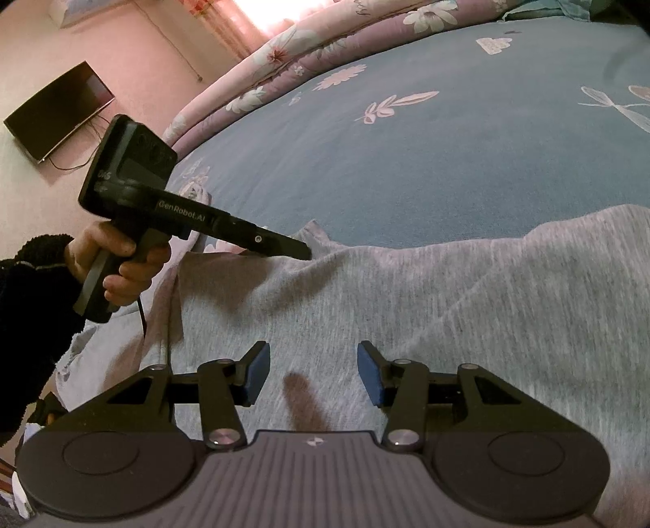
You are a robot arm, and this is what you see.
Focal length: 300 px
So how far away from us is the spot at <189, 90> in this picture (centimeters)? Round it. 196 cm
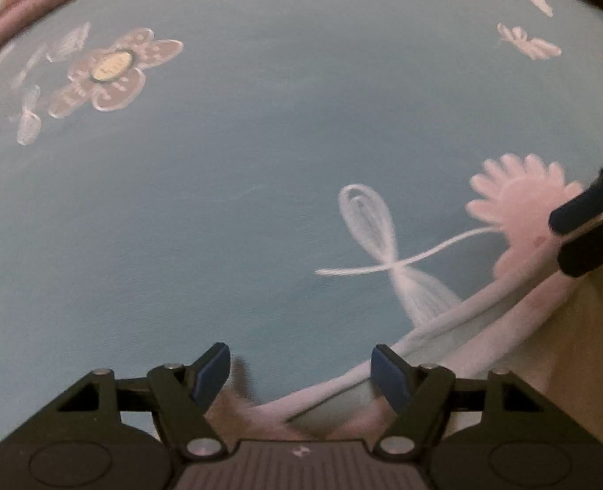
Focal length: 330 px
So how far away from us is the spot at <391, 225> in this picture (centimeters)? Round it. 22 cm
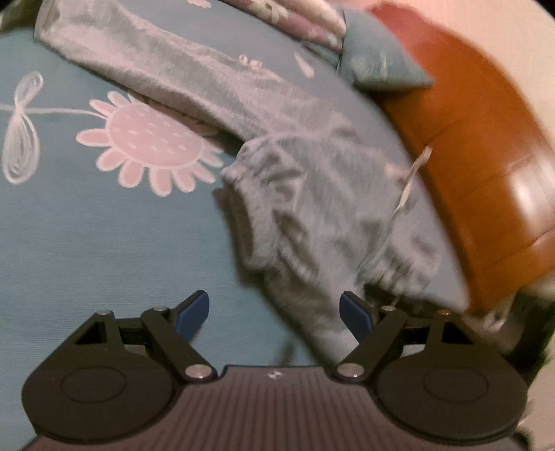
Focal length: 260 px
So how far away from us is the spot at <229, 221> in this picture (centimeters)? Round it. 22 cm
